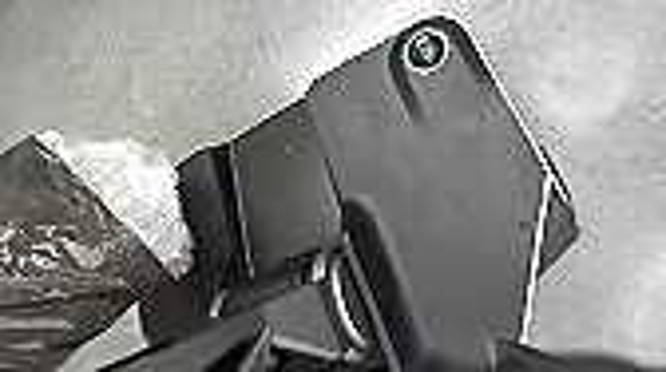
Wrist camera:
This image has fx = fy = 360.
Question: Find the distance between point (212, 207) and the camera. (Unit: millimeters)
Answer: 573

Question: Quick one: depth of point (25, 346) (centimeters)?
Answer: 37.8

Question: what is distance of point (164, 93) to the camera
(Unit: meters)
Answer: 1.026

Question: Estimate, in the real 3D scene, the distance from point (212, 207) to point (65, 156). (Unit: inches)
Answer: 8.2

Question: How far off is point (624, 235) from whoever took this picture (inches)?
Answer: 22.6

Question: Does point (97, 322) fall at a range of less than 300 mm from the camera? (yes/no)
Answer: no

